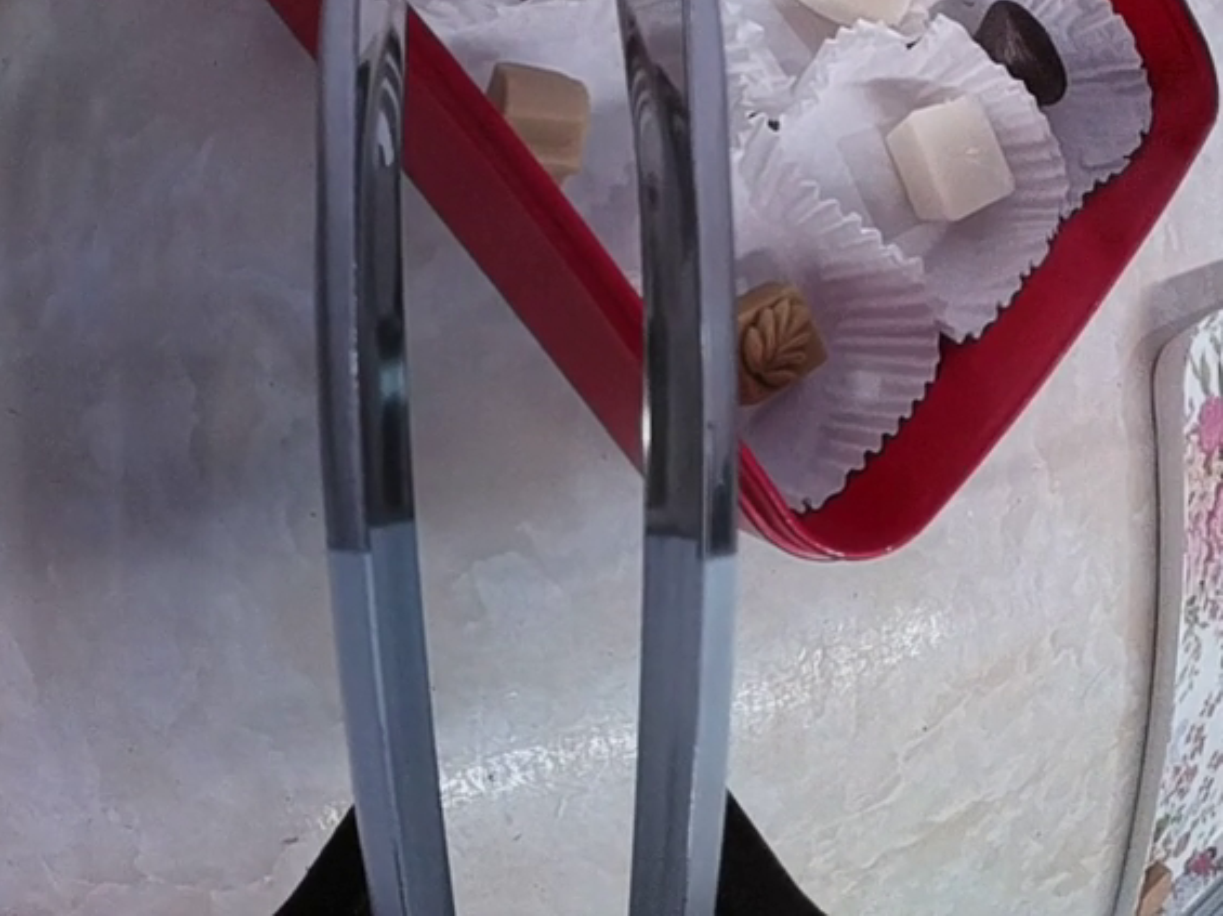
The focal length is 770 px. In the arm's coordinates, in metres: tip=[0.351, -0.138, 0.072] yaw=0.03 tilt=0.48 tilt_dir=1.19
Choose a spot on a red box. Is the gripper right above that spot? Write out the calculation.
Red box: at (498, 202)
Going straight down, the gripper lands at: (478, 632)
Gap right in the image ≈ -0.001 m
Gap up in the image ≈ 0.079 m
Image right, in the arm's axes = (cos(yaw), sin(yaw)) = (cos(0.03), sin(0.03)) = (1.000, 0.030)
Image up, in the arm's axes = (-sin(yaw), cos(yaw)) = (-0.030, 1.000)
Move = gap right × image right + gap up × image up = -0.001 × (1.000, 0.030) + 0.079 × (-0.030, 1.000) = (-0.003, 0.079) m
New position = tip + move = (0.351, -0.138) + (-0.003, 0.079) = (0.348, -0.059) m
Length of the move = √((-0.003)² + 0.079²) = 0.079 m
Lined up (within 0.02 m)? 0.079 ≥ 0.02, so no
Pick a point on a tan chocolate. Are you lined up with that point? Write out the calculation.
Tan chocolate: at (782, 351)
Going straight down, the gripper lands at: (478, 632)
Gap right in the image ≈ 0.061 m
Gap up in the image ≈ 0.058 m
Image right, in the arm's axes = (cos(yaw), sin(yaw)) = (cos(0.03), sin(0.03)) = (1.000, 0.030)
Image up, in the arm's axes = (-sin(yaw), cos(yaw)) = (-0.030, 1.000)
Move = gap right × image right + gap up × image up = 0.061 × (1.000, 0.030) + 0.058 × (-0.030, 1.000) = (0.059, 0.060) m
New position = tip + move = (0.351, -0.138) + (0.059, 0.060) = (0.410, -0.078) m
Length of the move = √(0.059² + 0.060²) = 0.084 m
Lined up (within 0.02 m)? 0.084 ≥ 0.02, so no
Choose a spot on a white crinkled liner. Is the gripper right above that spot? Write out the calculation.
White crinkled liner: at (869, 81)
Going straight down, the gripper lands at: (478, 632)
Gap right in the image ≈ 0.093 m
Gap up in the image ≈ 0.122 m
Image right, in the arm's axes = (cos(yaw), sin(yaw)) = (cos(0.03), sin(0.03)) = (1.000, 0.030)
Image up, in the arm's axes = (-sin(yaw), cos(yaw)) = (-0.030, 1.000)
Move = gap right × image right + gap up × image up = 0.093 × (1.000, 0.030) + 0.122 × (-0.030, 1.000) = (0.089, 0.125) m
New position = tip + move = (0.351, -0.138) + (0.089, 0.125) = (0.440, -0.013) m
Length of the move = √(0.089² + 0.125²) = 0.153 m
Lined up (within 0.02 m)? 0.153 ≥ 0.02, so no
